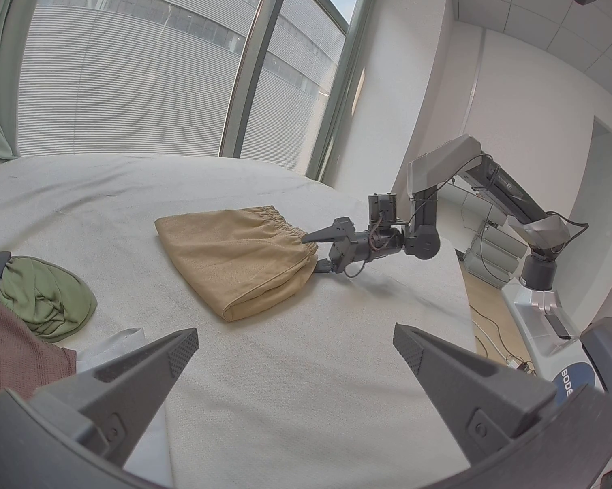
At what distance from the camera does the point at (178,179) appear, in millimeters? 643 mm.
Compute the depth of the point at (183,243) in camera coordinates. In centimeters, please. Around 30.5 cm.
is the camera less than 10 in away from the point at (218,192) no
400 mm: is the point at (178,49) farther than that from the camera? yes
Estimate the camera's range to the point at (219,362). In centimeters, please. 20.3 cm.
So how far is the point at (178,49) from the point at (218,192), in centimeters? Straight line: 101.4 cm.
